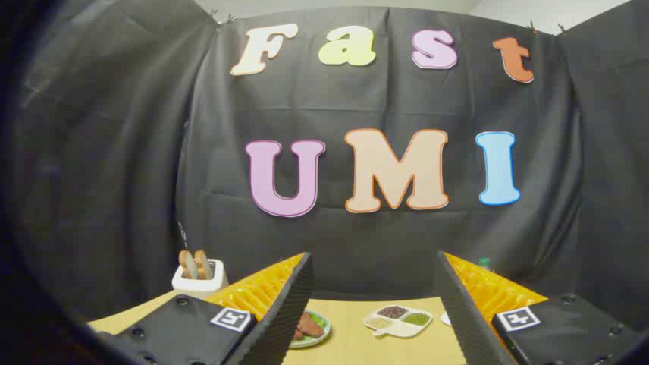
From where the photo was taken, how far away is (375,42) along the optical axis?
814 mm

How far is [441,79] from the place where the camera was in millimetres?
766

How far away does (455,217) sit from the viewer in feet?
2.412

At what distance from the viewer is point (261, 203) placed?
2.836 feet

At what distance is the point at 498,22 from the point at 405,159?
934mm

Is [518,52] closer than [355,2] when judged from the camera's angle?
Yes

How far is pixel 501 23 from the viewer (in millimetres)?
703

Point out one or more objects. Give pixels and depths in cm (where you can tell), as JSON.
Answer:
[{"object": "white toast holder", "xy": [199, 275], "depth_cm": 54.1}, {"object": "divided snack dish", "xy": [399, 321], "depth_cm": 54.6}, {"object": "yellow table", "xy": [361, 350]}]

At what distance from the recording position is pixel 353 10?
0.839 meters

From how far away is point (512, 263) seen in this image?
0.640 meters

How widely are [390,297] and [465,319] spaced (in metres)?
0.807

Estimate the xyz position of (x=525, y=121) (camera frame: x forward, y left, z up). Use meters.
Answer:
(0.672, -0.735, 0.252)

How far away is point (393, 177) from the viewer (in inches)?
30.90

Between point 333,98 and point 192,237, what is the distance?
2.740 ft

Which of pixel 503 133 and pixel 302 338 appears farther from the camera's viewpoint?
pixel 503 133

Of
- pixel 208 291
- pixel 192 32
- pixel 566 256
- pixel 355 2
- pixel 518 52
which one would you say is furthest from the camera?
pixel 355 2

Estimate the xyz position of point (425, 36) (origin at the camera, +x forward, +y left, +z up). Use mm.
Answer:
(776, -375, 675)

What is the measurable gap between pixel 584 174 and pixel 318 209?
3.318 ft
